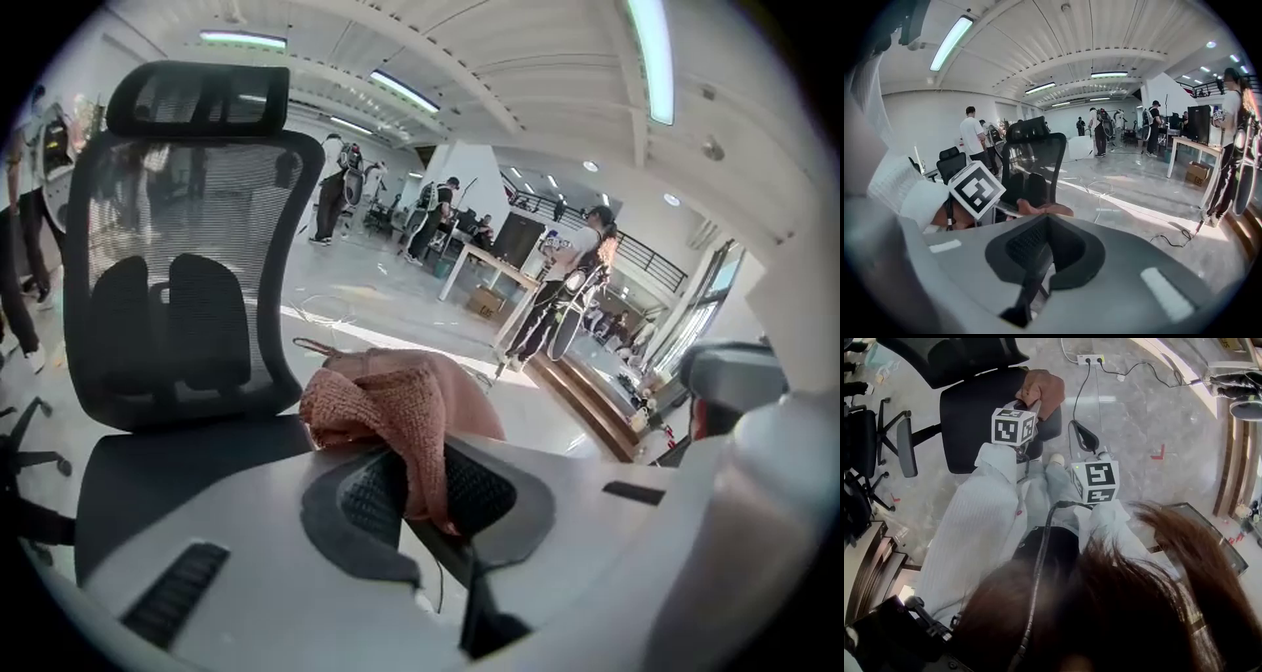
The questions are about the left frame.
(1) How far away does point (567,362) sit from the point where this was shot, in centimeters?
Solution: 197.5 centimeters
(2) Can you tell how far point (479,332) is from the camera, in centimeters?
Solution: 224.5 centimeters
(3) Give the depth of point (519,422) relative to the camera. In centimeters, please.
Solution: 126.9 centimeters
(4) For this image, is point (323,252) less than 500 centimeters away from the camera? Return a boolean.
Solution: True
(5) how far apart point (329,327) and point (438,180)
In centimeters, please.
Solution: 412.4 centimeters
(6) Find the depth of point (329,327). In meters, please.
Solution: 1.293 meters
